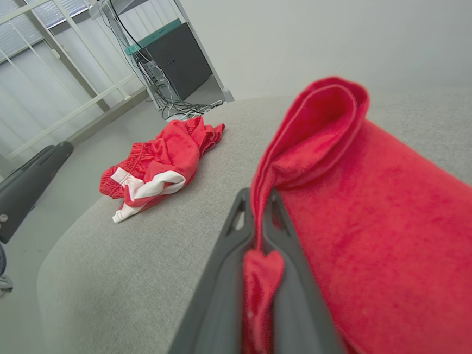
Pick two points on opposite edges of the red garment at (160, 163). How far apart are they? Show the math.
Real size ≈ 19.7 cm
Opposite edges: (109, 195), (224, 125)
Size in the image = √((224 - 109)² + (195 - 125)²) = 135 px
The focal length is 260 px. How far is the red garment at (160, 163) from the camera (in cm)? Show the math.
Depth = focal length × real size / size in the image = 260 × 19.7 / 135 = 37.9 cm
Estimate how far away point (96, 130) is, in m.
2.814
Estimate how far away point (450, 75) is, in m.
0.518
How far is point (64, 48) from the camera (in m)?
2.511
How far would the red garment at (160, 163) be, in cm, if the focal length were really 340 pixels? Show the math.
Depth = focal length × real size / size in the image = 340 × 19.7 / 135 = 49.6 cm
